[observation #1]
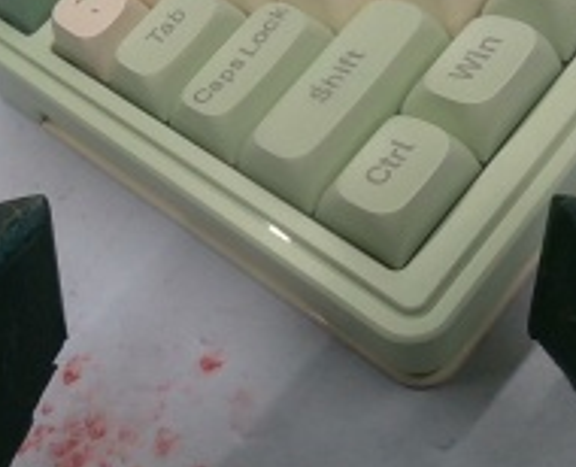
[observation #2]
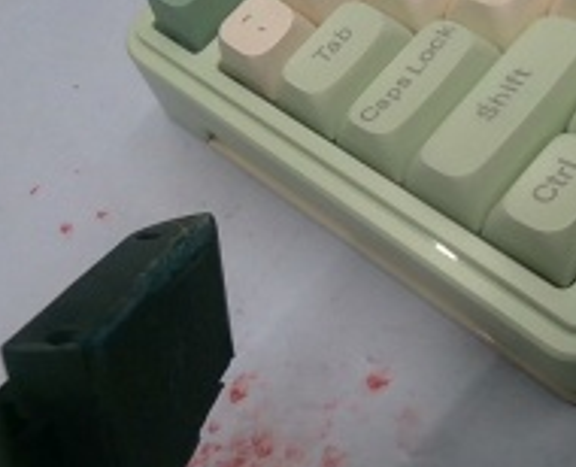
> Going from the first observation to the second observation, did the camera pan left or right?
left
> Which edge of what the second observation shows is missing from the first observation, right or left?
left
